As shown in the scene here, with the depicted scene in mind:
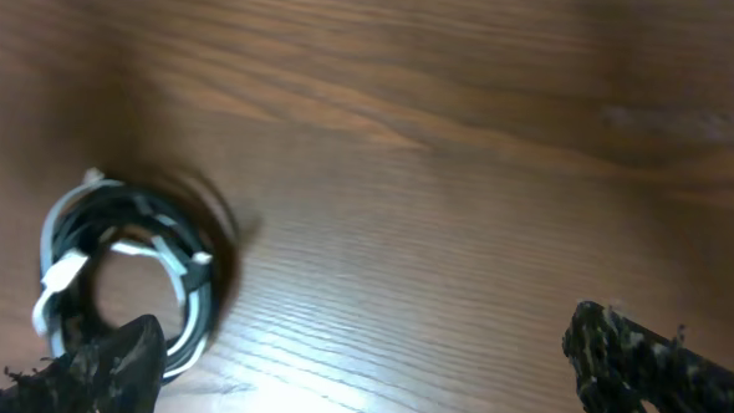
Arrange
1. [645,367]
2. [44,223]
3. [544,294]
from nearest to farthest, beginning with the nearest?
1. [645,367]
2. [544,294]
3. [44,223]

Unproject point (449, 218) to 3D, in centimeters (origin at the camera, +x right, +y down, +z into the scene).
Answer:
(5.3, 0.8, 26.3)

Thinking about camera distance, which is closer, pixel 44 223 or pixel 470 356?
pixel 470 356

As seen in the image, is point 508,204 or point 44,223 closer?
point 508,204

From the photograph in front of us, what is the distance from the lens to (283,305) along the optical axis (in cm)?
27.0

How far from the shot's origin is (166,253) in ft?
0.831

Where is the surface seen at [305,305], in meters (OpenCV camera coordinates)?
(-0.041, 0.066, 0.269)

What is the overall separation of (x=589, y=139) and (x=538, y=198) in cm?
4.9

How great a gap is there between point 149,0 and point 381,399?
1.067ft

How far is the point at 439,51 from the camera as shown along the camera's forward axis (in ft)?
0.877

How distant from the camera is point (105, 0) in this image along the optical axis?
0.291 meters

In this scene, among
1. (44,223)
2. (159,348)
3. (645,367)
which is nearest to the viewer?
(645,367)

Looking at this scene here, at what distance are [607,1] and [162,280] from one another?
35.0 centimetres

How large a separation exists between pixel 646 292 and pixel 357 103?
216 millimetres

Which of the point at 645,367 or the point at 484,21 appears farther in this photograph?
the point at 484,21

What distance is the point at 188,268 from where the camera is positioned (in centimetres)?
24.8

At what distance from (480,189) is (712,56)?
0.534 feet

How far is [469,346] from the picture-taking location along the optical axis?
259mm

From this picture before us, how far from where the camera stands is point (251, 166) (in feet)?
0.905

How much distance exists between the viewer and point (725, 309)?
24.7 cm

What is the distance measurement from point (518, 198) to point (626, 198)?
0.065 metres

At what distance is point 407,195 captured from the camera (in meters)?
0.266

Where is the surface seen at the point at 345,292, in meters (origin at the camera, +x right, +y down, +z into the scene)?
(-0.015, 0.057, 0.267)
